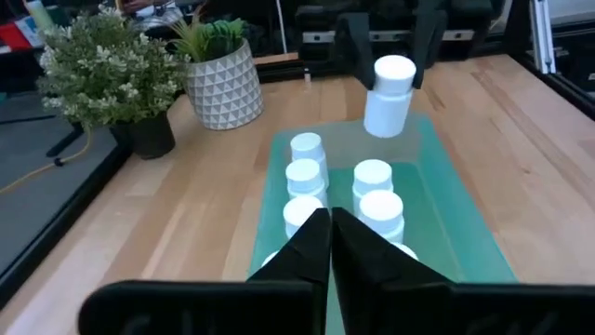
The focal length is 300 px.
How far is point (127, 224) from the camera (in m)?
0.398
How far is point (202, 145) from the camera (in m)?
0.525
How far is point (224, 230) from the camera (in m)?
0.364
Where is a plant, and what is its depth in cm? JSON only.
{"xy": [112, 79], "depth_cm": 38.8}
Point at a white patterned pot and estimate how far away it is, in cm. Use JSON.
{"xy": [224, 92], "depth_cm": 50.5}
